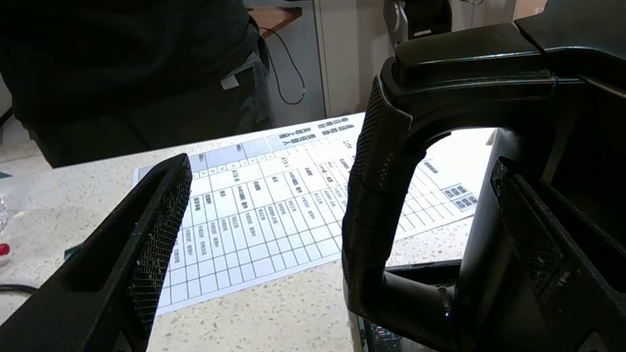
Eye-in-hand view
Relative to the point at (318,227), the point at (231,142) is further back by 5.0 inches.
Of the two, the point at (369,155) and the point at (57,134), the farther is the point at (57,134).
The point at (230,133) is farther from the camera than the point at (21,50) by 5.5 inches.
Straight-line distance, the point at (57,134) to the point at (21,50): 4.2 inches.
